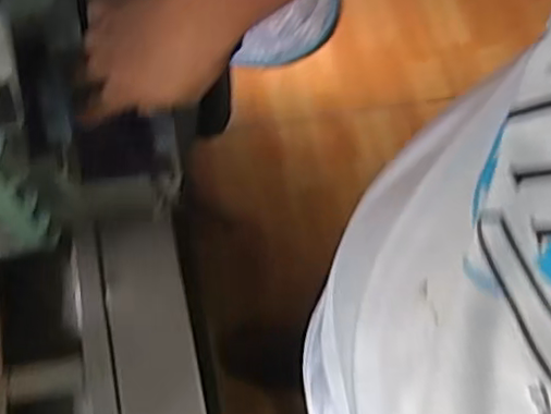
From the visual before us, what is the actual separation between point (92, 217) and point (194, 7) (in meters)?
0.313

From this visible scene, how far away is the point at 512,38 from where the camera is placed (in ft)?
4.635

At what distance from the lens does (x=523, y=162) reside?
27.2 cm

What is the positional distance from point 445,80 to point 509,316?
1.246 meters

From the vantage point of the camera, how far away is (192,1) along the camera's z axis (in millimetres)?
394

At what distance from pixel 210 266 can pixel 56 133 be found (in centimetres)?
69.5

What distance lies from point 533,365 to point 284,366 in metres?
0.954

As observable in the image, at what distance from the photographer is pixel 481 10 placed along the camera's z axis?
4.459 ft

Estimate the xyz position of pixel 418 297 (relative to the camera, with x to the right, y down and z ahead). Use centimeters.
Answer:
(6.1, 3.8, 31.5)

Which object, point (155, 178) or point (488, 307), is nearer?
point (488, 307)

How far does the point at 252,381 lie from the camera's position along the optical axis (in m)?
1.183

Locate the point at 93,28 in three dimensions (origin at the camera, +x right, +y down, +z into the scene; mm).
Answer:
(-134, -130, 461)

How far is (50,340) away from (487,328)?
1.616 feet

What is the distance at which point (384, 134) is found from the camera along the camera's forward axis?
51.30 inches

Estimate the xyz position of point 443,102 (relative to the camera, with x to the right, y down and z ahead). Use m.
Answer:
(0.325, -0.210, 1.359)

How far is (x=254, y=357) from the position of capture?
46.91 inches

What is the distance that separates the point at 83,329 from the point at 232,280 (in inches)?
22.13

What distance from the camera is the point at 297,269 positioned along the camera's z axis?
48.83 inches

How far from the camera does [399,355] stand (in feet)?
1.057
